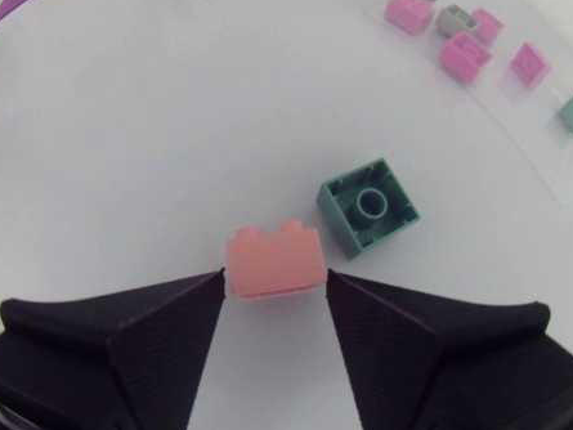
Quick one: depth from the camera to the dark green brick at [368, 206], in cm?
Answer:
12.3 centimeters
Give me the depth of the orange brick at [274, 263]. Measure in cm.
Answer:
9.6 centimeters
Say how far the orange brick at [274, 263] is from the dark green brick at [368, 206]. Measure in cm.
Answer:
5.1 centimeters
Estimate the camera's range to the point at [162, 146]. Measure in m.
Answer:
0.143 meters
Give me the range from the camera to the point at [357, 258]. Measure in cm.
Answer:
12.9 centimeters
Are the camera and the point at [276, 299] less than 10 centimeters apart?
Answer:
Nope
